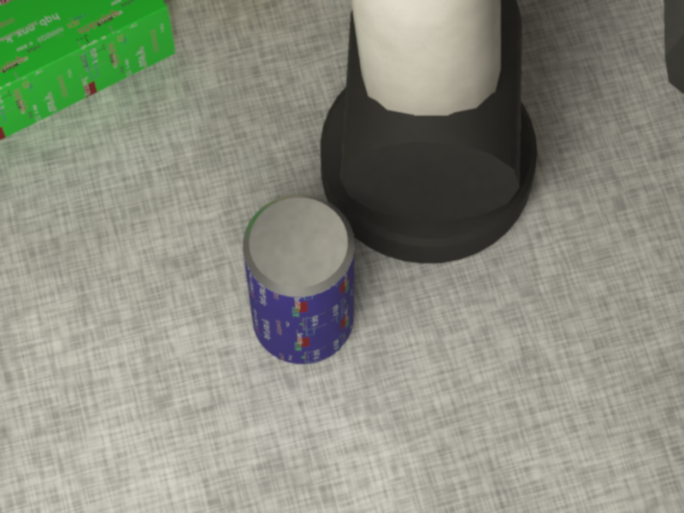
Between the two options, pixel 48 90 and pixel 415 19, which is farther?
pixel 48 90

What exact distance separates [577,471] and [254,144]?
31.0 centimetres

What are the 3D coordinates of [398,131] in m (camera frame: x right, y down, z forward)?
(0.033, -0.074, 1.048)

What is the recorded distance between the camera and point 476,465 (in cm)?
111.8

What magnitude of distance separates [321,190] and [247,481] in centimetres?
20.8

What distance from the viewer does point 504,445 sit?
1.124 m

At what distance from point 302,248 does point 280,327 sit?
2.57 inches

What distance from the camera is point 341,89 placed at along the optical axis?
1.227m

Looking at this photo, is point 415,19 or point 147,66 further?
point 147,66

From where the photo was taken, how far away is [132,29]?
1.183 m

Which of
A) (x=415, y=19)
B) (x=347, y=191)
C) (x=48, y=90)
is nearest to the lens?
(x=415, y=19)

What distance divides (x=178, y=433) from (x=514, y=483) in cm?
21.4

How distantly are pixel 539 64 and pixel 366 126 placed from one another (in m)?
0.217

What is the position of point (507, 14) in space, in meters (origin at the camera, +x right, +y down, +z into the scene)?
(0.102, -0.149, 1.100)

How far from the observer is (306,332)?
3.575ft

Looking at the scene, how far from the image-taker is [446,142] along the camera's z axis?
1040 mm

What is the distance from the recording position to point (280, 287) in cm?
103.7

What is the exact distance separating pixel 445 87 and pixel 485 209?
0.413ft

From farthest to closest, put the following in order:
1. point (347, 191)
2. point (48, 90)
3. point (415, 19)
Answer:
point (48, 90) > point (347, 191) > point (415, 19)

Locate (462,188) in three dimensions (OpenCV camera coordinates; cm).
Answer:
(7.4, -4.2, 109.3)

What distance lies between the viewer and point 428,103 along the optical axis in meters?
1.034

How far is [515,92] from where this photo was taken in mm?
1087
